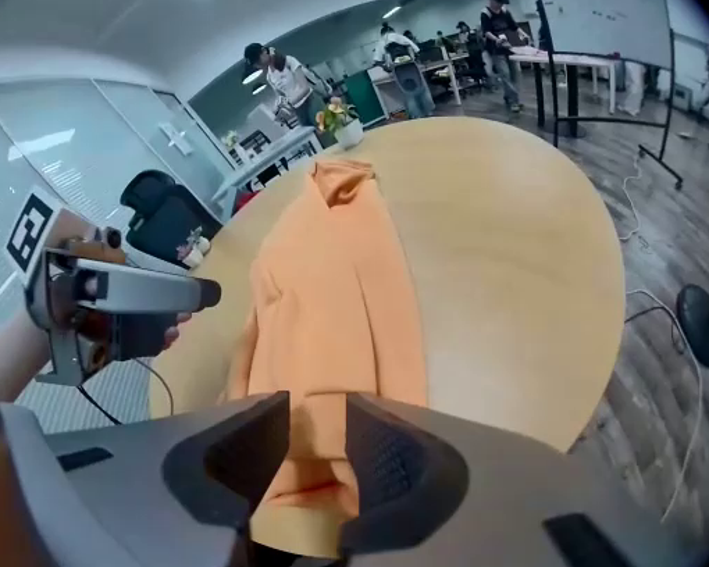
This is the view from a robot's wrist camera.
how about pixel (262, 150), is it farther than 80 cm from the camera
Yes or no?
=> Yes.
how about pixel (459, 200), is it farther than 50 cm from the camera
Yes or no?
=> No.
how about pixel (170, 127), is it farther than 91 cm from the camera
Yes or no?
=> Yes.
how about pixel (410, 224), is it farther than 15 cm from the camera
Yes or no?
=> Yes.
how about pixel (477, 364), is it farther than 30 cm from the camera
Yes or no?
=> No.
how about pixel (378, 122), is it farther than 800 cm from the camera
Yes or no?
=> No.
